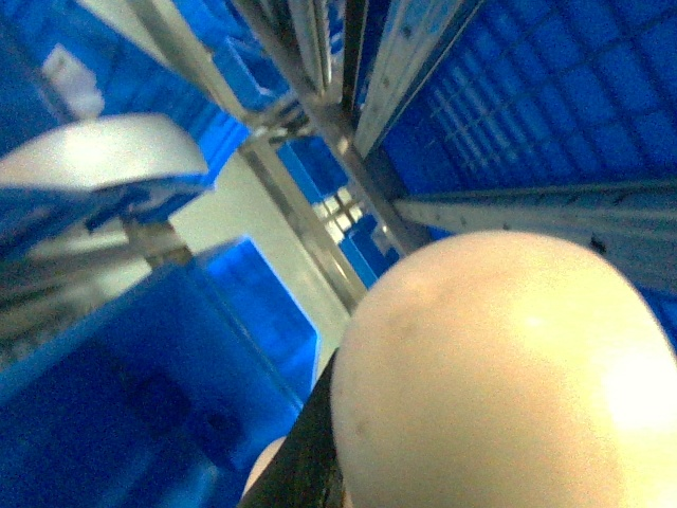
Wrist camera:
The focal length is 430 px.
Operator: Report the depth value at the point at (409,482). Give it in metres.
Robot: 0.069 metres
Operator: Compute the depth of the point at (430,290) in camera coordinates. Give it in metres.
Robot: 0.081 metres
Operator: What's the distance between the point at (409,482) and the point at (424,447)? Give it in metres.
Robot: 0.006 metres
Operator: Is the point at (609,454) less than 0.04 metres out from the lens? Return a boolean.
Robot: False
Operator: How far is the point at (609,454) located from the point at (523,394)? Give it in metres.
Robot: 0.015 metres
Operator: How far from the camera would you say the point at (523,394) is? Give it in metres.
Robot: 0.067 metres
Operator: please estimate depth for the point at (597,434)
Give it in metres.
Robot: 0.065 metres
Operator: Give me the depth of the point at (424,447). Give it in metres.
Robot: 0.069 metres
